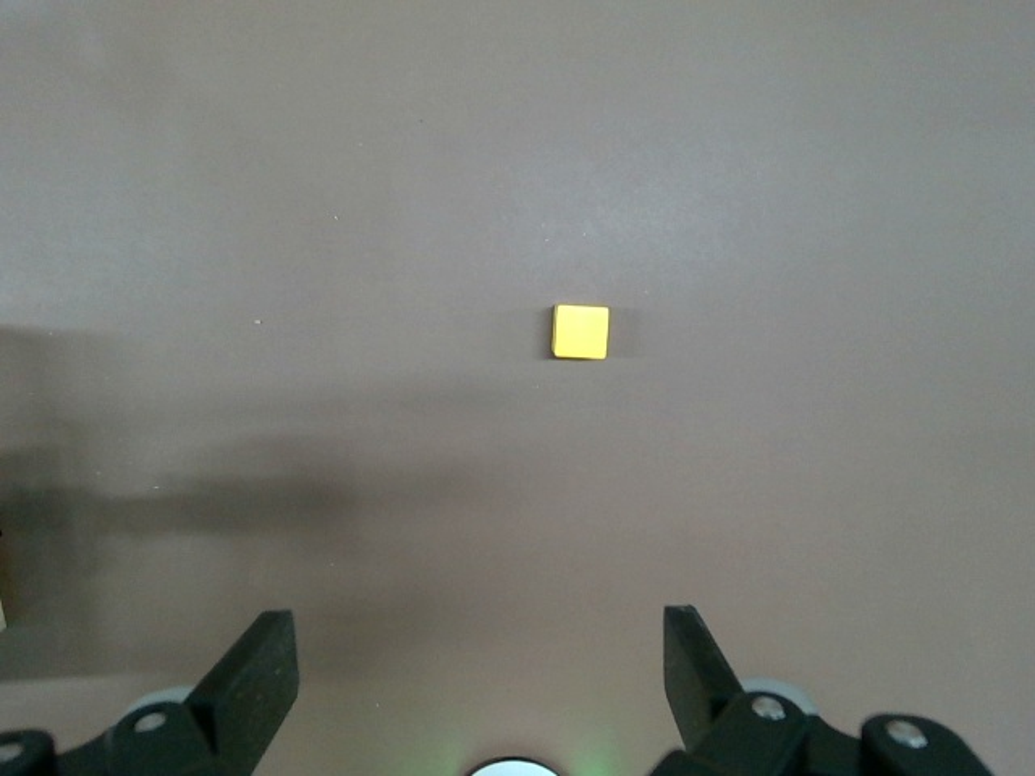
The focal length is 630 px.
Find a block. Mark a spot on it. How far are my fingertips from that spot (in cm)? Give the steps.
Where the fingertips would meet: at (480, 618), depth ≈ 16.4 cm
Block: at (579, 324), depth ≈ 61.5 cm
Forward = object depth − fingertip depth = 61.5 − 16.4 = 45.1 cm
Right of the fingertips ≈ 6.8 cm
Down from the fingertips ≈ -12.5 cm
Total distance = √(forward² + right² + down²) = √(45.1² + 6.8² + (-12.5)²) = 47.3 cm
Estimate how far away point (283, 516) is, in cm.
68.7
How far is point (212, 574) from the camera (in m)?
0.70
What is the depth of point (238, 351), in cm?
66.0
